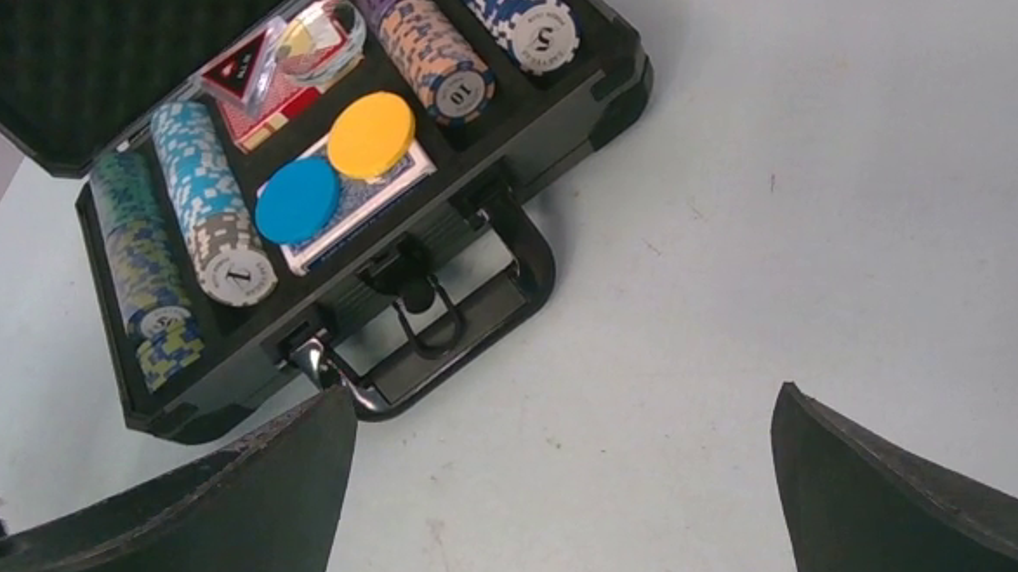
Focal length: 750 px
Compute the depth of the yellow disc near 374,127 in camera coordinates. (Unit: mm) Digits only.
391

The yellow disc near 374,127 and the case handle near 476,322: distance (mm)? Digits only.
117

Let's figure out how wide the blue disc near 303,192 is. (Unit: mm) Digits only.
50

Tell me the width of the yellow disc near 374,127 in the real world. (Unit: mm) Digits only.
49

